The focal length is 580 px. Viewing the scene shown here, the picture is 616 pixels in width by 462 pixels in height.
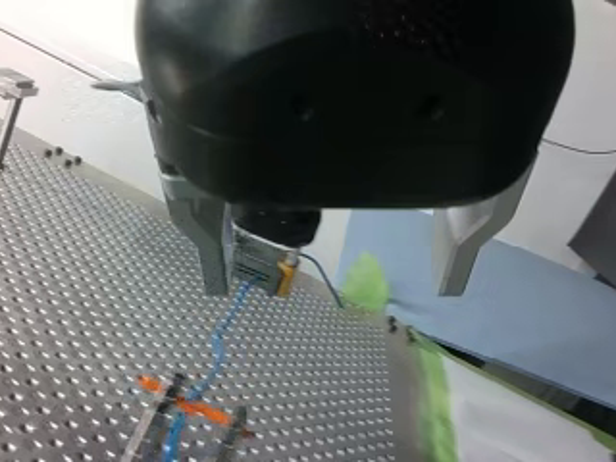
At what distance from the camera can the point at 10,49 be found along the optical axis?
1.26 meters

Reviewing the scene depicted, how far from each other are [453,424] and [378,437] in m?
0.14

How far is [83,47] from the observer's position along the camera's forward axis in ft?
4.14

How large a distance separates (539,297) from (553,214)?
1.317 ft

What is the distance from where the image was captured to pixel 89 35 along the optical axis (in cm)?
125.8

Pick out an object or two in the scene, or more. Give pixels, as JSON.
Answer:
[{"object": "orange bar", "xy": [191, 409]}]

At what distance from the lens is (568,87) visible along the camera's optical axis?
4.495 ft

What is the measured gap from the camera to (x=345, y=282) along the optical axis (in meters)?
0.90

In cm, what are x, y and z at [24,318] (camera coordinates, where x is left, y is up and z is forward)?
(22.2, -6.9, 45.2)

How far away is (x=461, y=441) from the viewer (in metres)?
0.61

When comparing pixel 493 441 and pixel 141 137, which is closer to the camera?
pixel 493 441

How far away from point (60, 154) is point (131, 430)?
537 millimetres

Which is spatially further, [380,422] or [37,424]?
[380,422]

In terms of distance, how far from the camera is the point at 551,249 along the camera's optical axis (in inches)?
57.61

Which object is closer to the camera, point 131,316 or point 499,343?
point 131,316

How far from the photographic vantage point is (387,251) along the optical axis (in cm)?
108.0

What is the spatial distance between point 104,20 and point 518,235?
107.7 centimetres

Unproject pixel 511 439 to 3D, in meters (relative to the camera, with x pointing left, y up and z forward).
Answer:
(-0.234, -0.241, 0.677)
